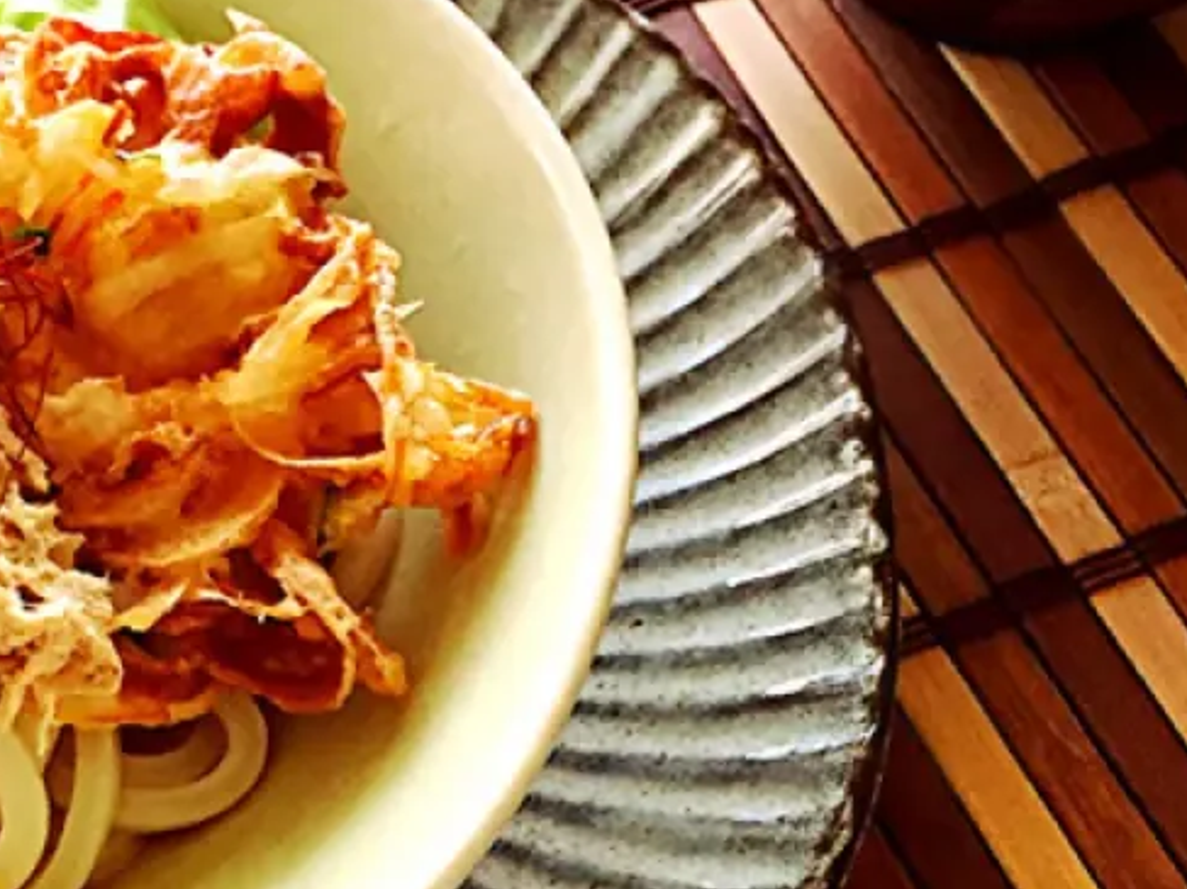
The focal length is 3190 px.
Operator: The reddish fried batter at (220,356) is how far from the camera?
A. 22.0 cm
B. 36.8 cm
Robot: B.
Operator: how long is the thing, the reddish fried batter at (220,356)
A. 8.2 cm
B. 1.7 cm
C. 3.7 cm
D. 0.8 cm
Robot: A.
